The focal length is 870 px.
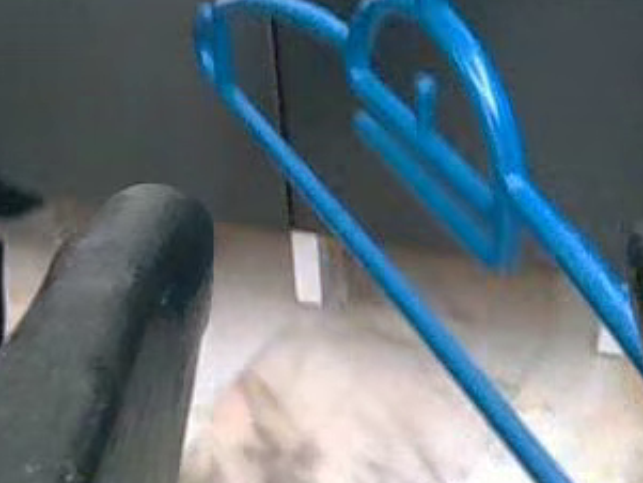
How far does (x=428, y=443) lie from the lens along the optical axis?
1.01m

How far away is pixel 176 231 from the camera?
0.09 meters

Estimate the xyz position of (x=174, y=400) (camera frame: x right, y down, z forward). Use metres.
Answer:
(-0.014, 0.015, 0.083)

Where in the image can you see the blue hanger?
[458, 144]

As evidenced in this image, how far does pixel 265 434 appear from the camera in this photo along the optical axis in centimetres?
103.9

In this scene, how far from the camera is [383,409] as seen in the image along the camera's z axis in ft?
3.46

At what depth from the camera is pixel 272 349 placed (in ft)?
3.73

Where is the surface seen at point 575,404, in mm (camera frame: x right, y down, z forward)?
(304, 194, 1039)

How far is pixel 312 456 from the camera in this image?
1.01 meters

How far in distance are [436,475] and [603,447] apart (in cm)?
19.4

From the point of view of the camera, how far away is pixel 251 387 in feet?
3.58

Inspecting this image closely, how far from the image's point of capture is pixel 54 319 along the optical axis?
0.07 meters

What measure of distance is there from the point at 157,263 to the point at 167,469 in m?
0.02
